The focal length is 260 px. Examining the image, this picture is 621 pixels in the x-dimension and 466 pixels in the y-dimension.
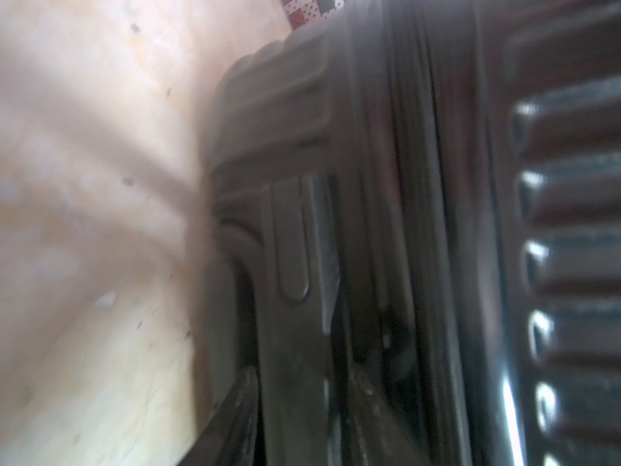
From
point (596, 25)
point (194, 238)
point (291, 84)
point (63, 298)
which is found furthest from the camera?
point (194, 238)

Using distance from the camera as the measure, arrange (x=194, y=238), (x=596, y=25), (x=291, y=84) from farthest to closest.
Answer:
(x=194, y=238), (x=291, y=84), (x=596, y=25)

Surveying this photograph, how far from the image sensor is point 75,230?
0.093 metres

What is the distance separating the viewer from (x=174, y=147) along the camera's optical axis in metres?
0.136

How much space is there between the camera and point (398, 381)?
0.090 m

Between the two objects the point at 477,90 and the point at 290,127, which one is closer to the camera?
the point at 477,90

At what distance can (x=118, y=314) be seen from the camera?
10.5 centimetres

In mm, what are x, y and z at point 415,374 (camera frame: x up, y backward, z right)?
(-44, -88, 35)

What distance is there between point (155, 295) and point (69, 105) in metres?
0.079

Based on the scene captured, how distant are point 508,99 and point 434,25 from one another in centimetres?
3.1

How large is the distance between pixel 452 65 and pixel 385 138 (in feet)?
0.086

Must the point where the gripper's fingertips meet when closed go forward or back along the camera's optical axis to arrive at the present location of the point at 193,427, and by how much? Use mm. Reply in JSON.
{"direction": "forward", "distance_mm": 38}

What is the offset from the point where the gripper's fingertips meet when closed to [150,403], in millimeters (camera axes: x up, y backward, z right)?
(-21, -18, -67)

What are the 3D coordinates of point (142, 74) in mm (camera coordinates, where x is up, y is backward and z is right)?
(72, -122, -81)

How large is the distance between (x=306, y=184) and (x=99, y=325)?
9.4 cm

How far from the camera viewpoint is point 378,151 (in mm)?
93

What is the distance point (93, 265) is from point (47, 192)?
0.093 ft

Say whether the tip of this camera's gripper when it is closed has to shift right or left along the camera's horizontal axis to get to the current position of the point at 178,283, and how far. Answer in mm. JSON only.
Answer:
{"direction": "left", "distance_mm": 65}

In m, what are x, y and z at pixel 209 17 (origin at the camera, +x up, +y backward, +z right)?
(0.137, -0.174, -0.069)

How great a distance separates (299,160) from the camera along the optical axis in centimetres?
11.0

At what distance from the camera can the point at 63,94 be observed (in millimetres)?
92

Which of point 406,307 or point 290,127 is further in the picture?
point 290,127

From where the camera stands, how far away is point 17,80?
0.265 ft

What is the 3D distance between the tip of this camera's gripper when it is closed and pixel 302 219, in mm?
54

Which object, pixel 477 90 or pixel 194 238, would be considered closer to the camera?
pixel 477 90

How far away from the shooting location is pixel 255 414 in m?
0.093

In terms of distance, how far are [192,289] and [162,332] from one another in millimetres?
25
